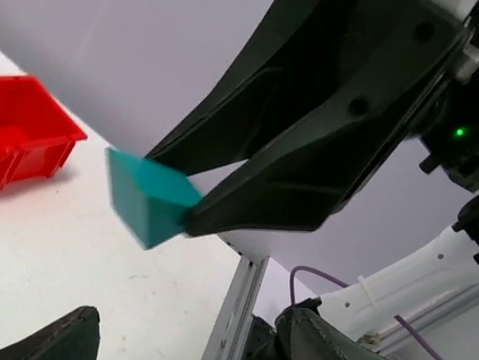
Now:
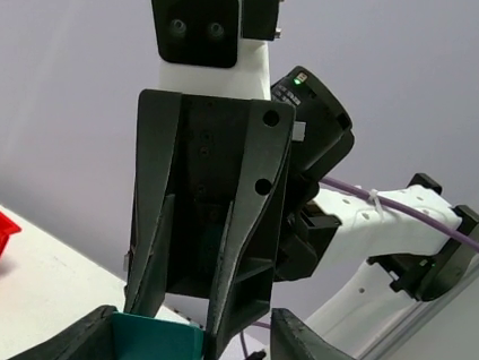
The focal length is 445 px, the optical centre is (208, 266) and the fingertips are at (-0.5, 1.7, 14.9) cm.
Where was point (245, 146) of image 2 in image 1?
[371, 56]
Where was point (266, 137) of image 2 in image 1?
[404, 53]
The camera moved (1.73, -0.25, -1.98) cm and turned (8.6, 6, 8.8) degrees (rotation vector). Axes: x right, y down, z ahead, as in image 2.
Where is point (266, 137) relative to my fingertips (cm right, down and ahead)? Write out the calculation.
In image 1: (404, 53)
Lens distortion: small
Corrected for the turn = (404, 53) rotated by (-8.6, -6, -8.8) degrees = (315, 115)
Disparity in x = 315 - 266 = 49 px
Pixels from centre = 315 - 208 = 107 px
Depth = (focal length · move right - pixels from centre · move ahead) / disparity = (445 · 1.73 - 107 · (-1.98)) / 49 = (769.85 - (-211.86)) / 49 = 981.71 / 49 = 20.0 cm
Right of the camera = (x - centre x) · depth / focal length = (266 - 208) · 20.0 / 445 = 2.6 cm
Down from the camera = (y - centre y) · depth / focal length = (137 - 266) · 20.0 / 445 = -5.8 cm
From the fingertips = (right, down, depth) - fingertips = (2.6, -5.8, 20.0) - (-0.5, 1.7, 14.9) = (3.1, -7.5, 5.1) cm
Between the fingers? no
